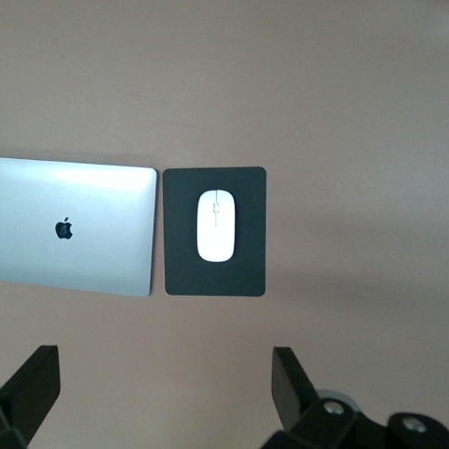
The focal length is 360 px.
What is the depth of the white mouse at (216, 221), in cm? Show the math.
Real size: about 11.3 cm
Endpoints: (216, 190), (216, 261)
Size in the image = 261 - 190 = 71 px
Depth = focal length * real size / size in the image = 360 * 11.3 / 71 = 57.3 cm
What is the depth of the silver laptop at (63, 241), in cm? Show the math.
Real size: about 21.0 cm
Endpoints: (60, 286), (69, 163)
Size in the image = sqrt((69 - 60)^2 + (286 - 163)^2) = 123 px
Depth = focal length * real size / size in the image = 360 * 21.0 / 123 = 61.5 cm
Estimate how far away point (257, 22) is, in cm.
54.2
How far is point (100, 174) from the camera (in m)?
0.59
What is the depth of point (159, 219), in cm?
59.5
